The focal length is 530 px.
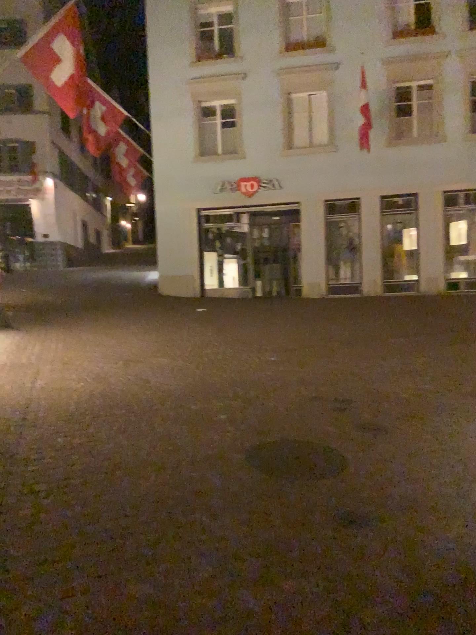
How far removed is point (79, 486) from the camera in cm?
329

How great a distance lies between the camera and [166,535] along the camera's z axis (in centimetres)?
274

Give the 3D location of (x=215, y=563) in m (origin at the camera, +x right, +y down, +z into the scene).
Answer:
(-0.10, 1.20, 2.51)

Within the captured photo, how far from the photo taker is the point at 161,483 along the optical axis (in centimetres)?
334

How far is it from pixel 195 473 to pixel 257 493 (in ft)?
1.58

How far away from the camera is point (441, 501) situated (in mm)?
3123

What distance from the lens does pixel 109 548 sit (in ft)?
8.63

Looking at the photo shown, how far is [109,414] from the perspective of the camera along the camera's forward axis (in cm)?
465

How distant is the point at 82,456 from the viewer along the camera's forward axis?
12.3 feet

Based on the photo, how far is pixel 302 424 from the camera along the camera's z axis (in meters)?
4.39

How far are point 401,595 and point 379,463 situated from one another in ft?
4.57

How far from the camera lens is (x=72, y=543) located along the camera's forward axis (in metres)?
2.67

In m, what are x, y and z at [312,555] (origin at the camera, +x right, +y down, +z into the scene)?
(0.37, 1.19, 2.56)

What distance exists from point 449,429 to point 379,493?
4.33ft

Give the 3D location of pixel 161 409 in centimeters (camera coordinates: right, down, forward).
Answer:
(-69, 90, 480)
